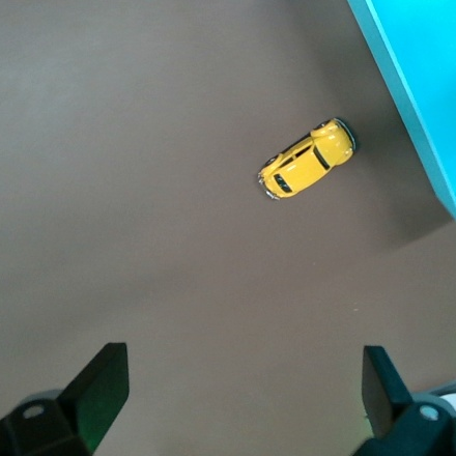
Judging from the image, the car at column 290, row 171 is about 11.5 centimetres long.
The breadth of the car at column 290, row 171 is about 4.8 centimetres.
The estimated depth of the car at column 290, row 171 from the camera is 43.1 centimetres.
